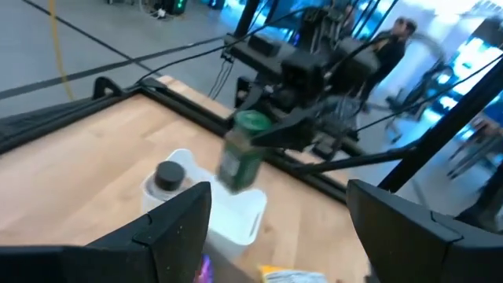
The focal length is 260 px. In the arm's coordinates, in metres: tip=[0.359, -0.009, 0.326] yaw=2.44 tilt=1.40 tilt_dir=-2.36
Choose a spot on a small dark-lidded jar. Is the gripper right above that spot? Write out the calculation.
Small dark-lidded jar: pixel (167, 174)
Where the gripper would land: below the picture
Offset right in the picture ≈ -0.054 m
Offset up in the picture ≈ 0.216 m
Picture right, in the arm's axes = (cos(yaw), sin(yaw)) = (cos(2.44), sin(2.44)) = (-0.764, 0.645)
Picture up, in the arm's axes = (-sin(yaw), cos(yaw)) = (-0.645, -0.764)
Move = offset right × picture right + offset up × picture up = -0.054 × (-0.764, 0.645) + 0.216 × (-0.645, -0.764) = (-0.098, -0.200) m
Goal = tip + move = (0.359, -0.009) + (-0.098, -0.200) = (0.261, -0.209) m
Distance to move = √((-0.098)² + (-0.200)²) = 0.223 m
Lined up (within 0.02 m)? 0.223 ≥ 0.02, so no
